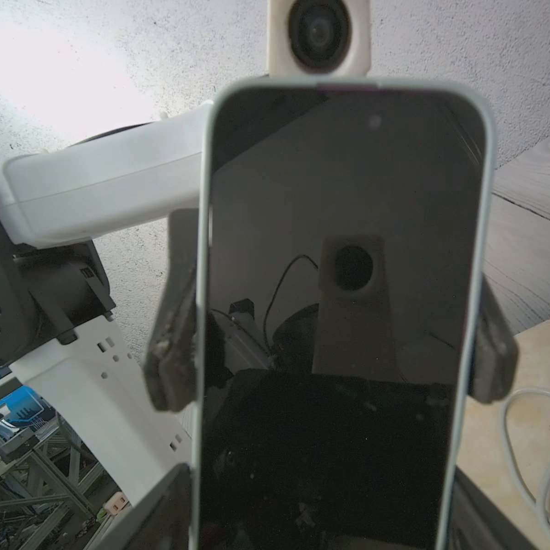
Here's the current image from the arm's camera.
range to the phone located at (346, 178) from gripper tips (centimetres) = 7.8
